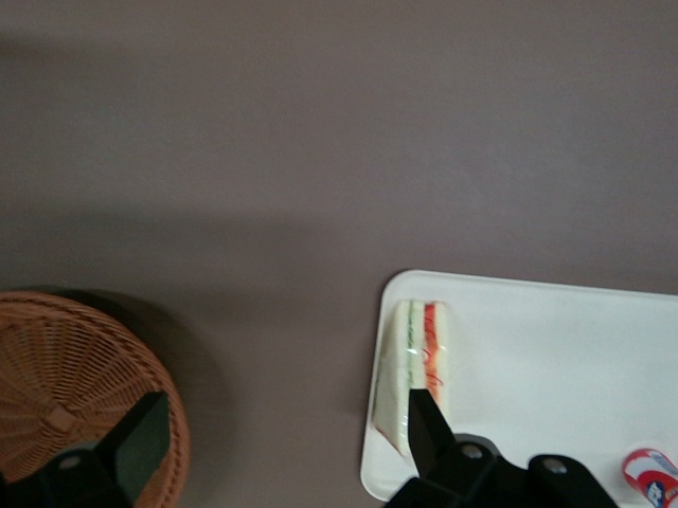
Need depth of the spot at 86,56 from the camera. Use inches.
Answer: Maybe 15.3 inches.
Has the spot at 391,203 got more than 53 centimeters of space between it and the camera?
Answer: no
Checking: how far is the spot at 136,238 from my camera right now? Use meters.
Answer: The spot at 136,238 sits about 0.417 meters away.
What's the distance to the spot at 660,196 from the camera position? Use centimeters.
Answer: Looks like 40.8 centimeters.
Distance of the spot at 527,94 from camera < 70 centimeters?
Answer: yes
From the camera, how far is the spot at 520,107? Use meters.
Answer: I'd say 0.395 meters.
